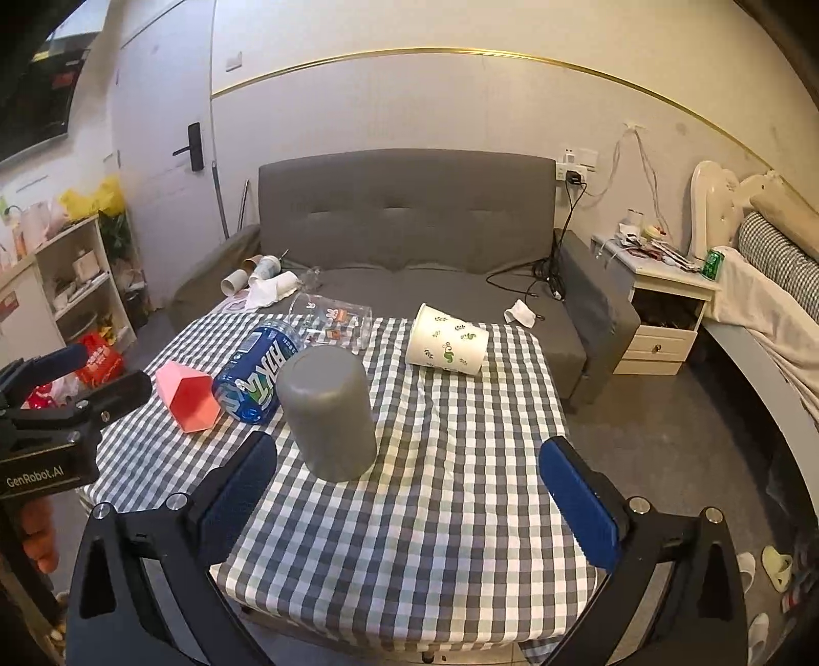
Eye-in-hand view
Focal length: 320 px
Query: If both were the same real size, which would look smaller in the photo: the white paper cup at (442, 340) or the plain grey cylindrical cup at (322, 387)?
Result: the white paper cup
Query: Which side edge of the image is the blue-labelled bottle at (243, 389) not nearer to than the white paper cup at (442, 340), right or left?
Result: right
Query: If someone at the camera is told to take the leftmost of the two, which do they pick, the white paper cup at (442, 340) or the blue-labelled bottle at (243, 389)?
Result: the blue-labelled bottle
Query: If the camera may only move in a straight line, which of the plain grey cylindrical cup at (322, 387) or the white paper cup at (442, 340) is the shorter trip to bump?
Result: the plain grey cylindrical cup
